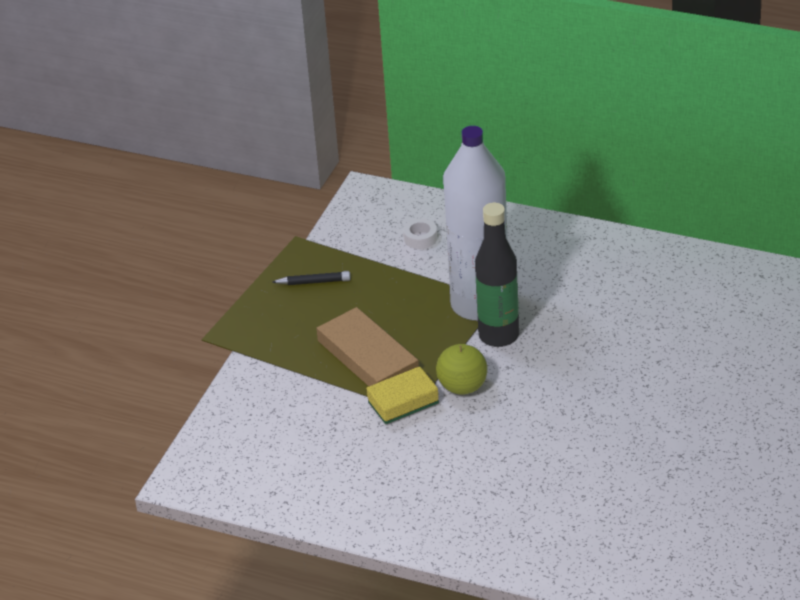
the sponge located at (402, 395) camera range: 3.30 m
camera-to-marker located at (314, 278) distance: 3.53 m
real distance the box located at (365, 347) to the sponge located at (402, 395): 0.12 m
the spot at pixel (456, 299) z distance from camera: 3.45 m
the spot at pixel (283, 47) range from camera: 4.53 m
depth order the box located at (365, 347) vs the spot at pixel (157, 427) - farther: The spot at pixel (157, 427)
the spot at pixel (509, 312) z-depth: 3.38 m
